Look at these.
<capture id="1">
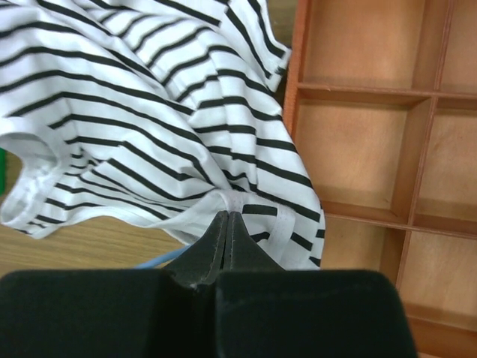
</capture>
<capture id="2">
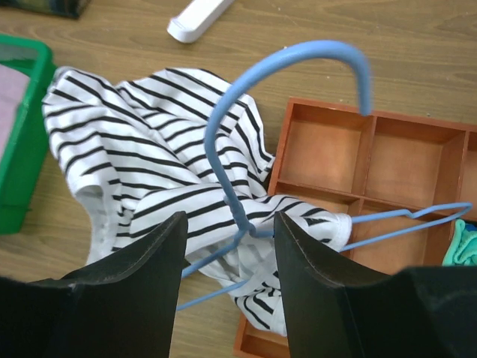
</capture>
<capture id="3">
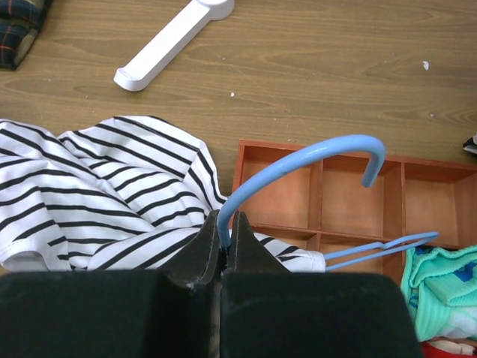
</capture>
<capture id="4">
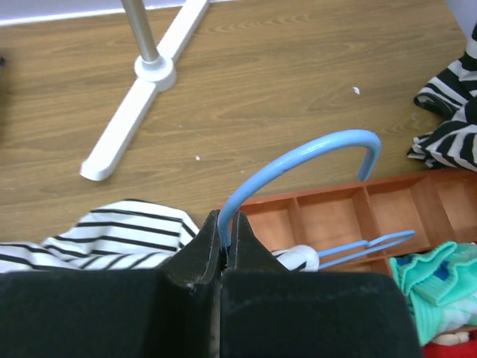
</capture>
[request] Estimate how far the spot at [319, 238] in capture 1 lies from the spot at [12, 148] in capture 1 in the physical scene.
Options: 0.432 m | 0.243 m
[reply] 0.243 m
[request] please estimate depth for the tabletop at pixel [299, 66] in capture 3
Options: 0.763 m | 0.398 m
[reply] 0.398 m
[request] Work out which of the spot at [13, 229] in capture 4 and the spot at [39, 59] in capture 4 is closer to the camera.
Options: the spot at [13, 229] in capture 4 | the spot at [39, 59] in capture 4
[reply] the spot at [13, 229] in capture 4
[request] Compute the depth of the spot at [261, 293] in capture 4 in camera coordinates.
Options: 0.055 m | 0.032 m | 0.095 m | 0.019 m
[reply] 0.032 m
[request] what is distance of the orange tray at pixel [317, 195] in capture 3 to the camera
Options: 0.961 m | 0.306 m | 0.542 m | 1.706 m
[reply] 0.306 m
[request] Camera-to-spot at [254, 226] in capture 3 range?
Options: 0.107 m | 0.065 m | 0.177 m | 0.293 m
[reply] 0.293 m
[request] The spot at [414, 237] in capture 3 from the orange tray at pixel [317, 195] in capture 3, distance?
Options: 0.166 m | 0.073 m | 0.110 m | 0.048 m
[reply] 0.110 m
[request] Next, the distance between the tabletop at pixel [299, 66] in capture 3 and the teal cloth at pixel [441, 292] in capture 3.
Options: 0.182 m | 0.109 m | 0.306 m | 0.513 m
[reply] 0.306 m
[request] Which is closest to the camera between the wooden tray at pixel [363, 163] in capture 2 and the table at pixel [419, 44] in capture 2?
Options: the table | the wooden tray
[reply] the wooden tray
